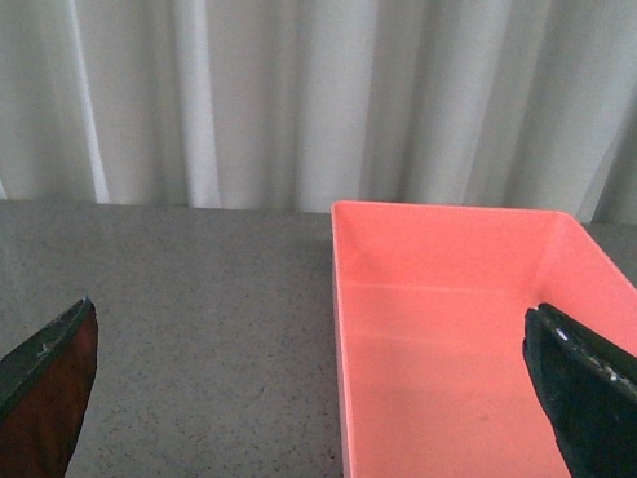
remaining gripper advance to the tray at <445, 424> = 19.3 centimeters.
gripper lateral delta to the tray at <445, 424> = 14.2 centimeters to the right.
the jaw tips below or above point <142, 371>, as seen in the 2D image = Above.
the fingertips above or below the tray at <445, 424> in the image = Above.
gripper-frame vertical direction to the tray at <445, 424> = Down.
